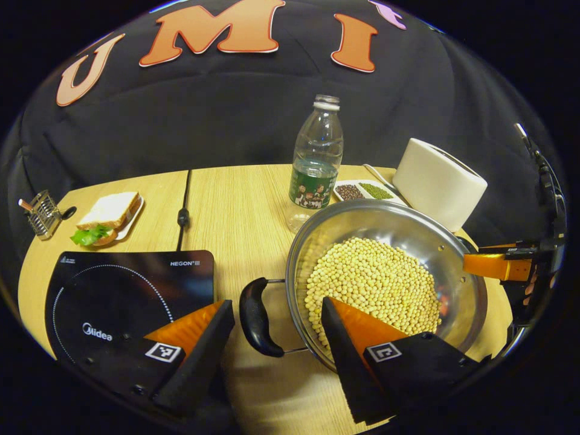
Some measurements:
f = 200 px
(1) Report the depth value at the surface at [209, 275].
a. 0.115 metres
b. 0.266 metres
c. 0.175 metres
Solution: c
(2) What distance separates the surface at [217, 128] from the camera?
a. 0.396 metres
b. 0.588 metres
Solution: a
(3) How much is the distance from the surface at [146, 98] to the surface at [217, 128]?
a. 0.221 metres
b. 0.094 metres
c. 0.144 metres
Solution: a
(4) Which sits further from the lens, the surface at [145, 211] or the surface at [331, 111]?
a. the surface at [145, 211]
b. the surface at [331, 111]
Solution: a
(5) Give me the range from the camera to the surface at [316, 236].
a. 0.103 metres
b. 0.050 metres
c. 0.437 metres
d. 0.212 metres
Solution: d
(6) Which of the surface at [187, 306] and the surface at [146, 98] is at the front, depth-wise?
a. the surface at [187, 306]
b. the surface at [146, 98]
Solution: a
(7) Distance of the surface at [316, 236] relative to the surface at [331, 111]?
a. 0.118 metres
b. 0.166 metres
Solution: b
